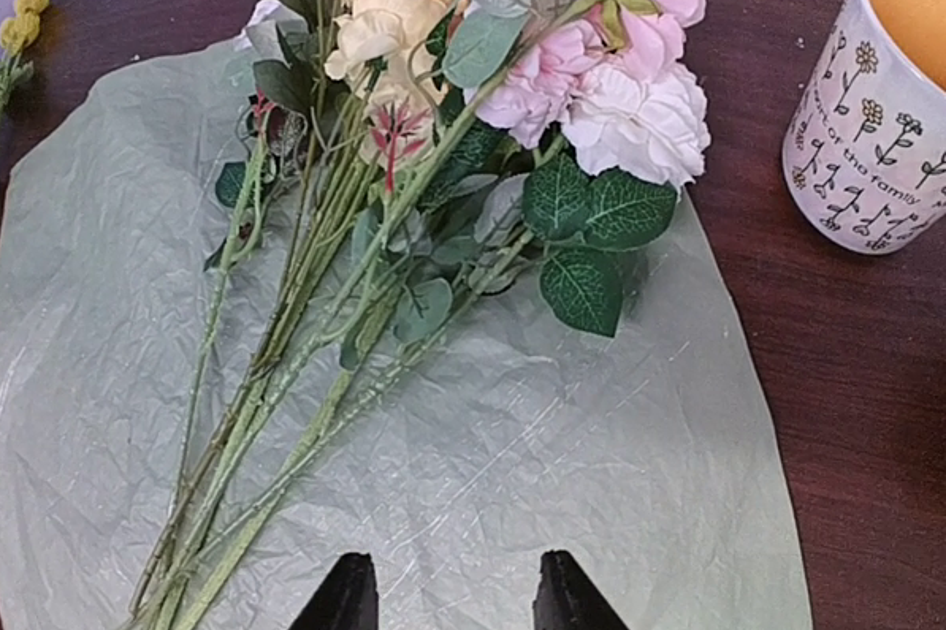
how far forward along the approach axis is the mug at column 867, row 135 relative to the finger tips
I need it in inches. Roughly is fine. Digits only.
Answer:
4
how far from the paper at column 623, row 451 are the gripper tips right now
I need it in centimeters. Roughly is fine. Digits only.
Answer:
14
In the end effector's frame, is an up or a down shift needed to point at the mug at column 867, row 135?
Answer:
up
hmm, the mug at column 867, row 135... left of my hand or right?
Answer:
right
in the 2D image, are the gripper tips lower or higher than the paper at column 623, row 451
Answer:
lower
